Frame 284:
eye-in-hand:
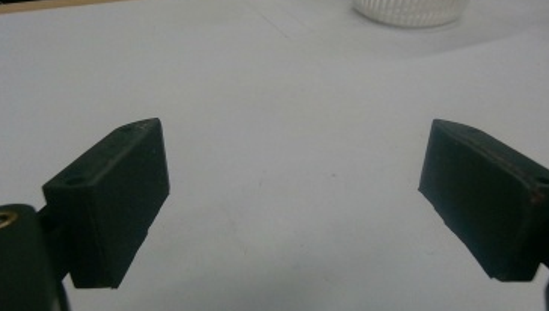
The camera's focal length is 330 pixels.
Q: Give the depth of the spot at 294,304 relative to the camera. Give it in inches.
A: 5.1 inches
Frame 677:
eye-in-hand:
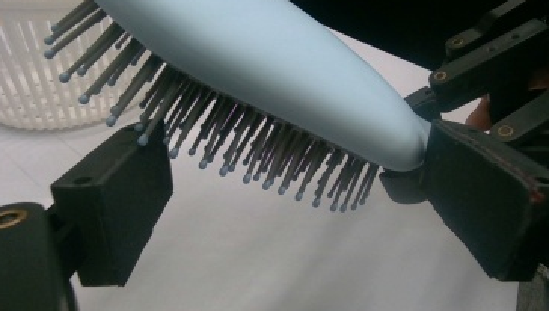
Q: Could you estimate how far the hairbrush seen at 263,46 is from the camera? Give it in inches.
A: 3.0 inches
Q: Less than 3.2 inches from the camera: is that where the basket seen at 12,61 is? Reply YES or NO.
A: NO
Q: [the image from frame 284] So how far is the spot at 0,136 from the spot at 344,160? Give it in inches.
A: 8.1 inches
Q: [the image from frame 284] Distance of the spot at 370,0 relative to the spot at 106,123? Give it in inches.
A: 10.9 inches
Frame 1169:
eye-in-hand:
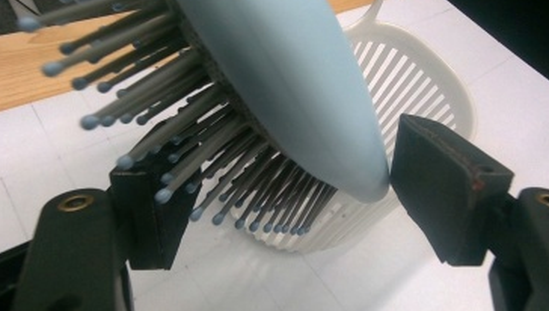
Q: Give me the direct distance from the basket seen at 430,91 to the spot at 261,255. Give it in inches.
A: 5.7 inches
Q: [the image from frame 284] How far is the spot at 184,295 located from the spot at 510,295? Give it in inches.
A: 5.4 inches
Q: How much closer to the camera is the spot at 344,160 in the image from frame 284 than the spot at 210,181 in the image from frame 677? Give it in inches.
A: 1.5 inches
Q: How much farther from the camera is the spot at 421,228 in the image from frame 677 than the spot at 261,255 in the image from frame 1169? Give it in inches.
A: 1.4 inches
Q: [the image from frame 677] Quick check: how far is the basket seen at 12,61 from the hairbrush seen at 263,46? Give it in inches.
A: 7.6 inches
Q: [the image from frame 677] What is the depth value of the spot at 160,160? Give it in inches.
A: 3.8 inches
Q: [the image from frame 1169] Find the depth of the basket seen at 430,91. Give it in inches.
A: 7.9 inches
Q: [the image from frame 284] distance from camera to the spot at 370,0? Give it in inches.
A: 13.1 inches
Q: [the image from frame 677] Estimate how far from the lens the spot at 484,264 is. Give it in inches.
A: 3.1 inches
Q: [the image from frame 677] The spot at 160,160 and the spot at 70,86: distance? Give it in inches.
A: 6.5 inches
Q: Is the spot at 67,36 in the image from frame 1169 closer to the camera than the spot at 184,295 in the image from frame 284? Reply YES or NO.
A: NO
